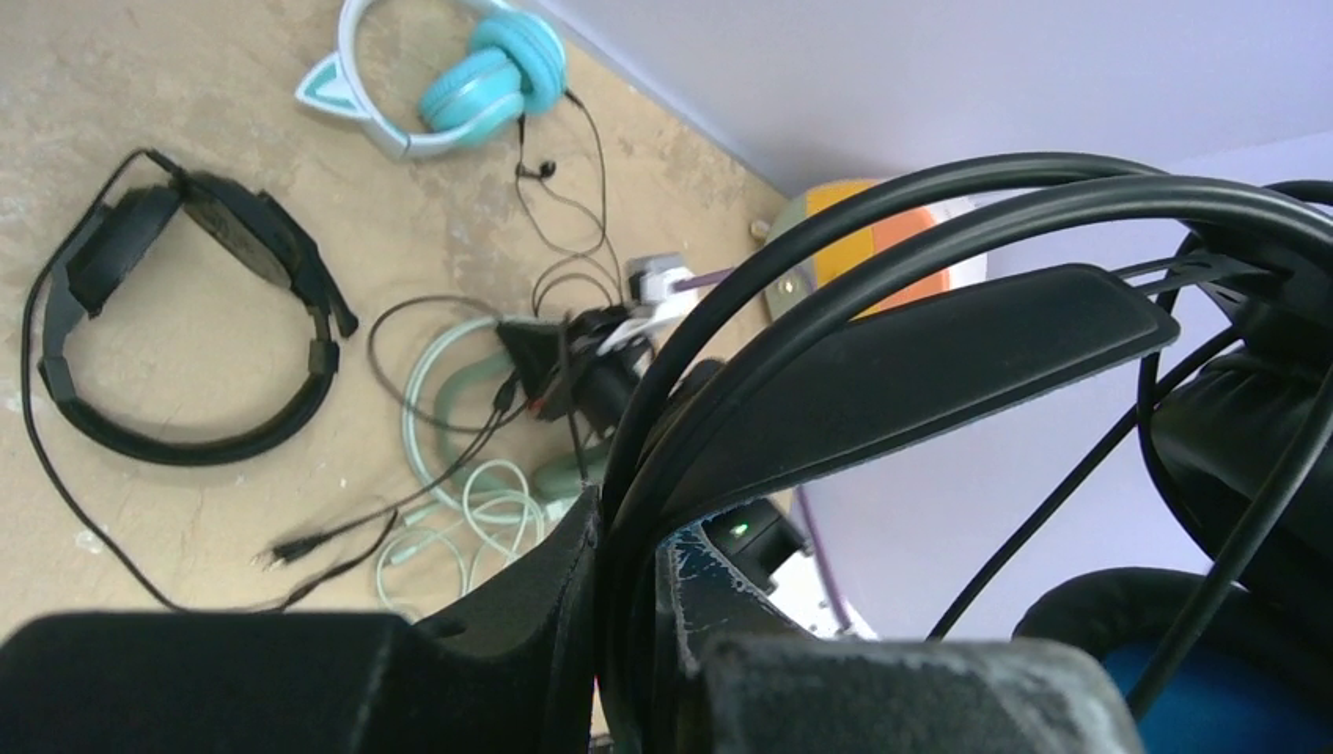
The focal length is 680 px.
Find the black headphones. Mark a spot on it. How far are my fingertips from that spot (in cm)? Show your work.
Where the fingertips would meet: pixel (641, 497), depth: about 14.8 cm
Black headphones: pixel (242, 219), depth: about 41.9 cm
Forward = object depth - fingertip depth = 41.9 - 14.8 = 27.1 cm
Right of the fingertips: about -26.4 cm
Down from the fingertips: about -12.8 cm
Distance = sqrt(forward^2 + right^2 + down^2) = sqrt(27.1^2 + (-26.4)^2 + (-12.8)^2) = 39.9 cm
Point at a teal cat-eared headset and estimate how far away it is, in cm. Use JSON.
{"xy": [502, 87], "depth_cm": 55.2}
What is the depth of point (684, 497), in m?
0.105
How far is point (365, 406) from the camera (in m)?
0.544
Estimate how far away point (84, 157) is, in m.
0.419
